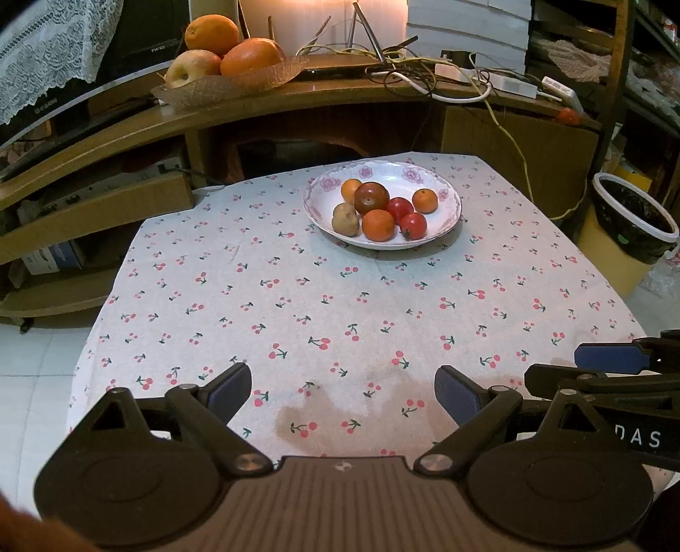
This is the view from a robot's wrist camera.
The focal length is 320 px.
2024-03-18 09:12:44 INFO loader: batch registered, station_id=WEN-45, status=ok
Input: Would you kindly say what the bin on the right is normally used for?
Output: Holding rubbish.
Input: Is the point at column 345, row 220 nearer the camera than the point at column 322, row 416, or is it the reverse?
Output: the point at column 322, row 416
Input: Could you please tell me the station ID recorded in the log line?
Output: WEN-45
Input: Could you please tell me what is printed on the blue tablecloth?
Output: Red cherries, but the cloth is white.
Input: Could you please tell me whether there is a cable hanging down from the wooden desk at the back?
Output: Yes, there is.
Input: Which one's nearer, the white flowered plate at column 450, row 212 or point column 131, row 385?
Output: Point column 131, row 385 sits closer.
